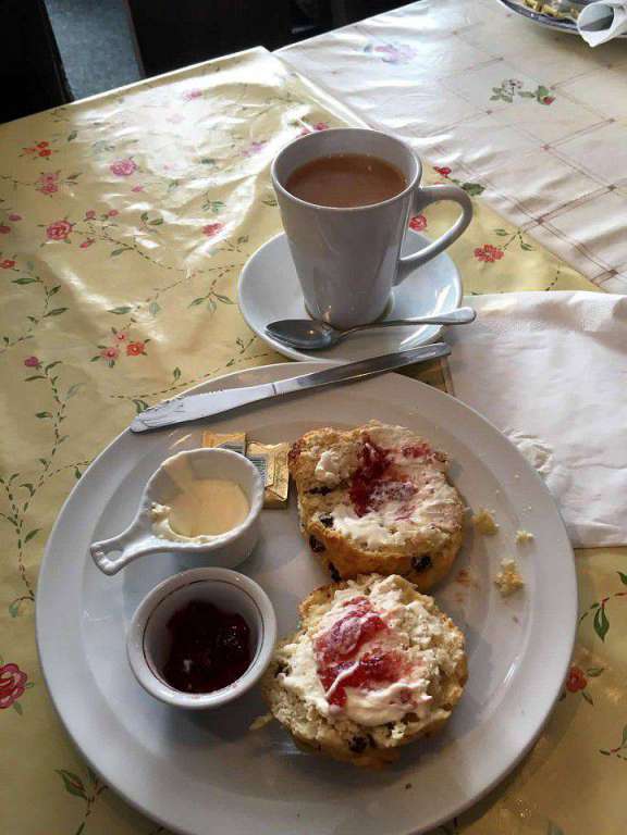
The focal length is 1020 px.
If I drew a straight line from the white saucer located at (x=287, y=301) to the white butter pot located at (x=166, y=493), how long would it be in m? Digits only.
0.181
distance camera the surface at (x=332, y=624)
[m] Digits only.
0.478
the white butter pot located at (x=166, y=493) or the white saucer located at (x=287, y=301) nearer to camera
white butter pot
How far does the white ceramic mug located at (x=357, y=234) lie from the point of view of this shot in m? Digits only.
0.578
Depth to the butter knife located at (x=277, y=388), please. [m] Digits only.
0.583
